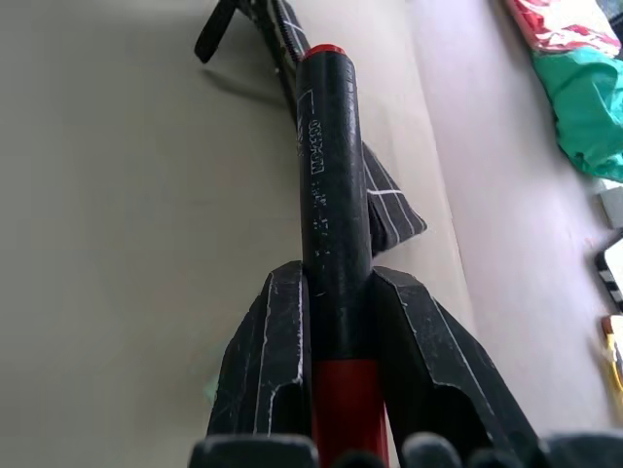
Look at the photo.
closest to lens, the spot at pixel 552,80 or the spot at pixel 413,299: The spot at pixel 413,299
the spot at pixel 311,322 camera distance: 9 cm
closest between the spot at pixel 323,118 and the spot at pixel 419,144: The spot at pixel 323,118
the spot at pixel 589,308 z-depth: 40 cm
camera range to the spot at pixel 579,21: 55 cm
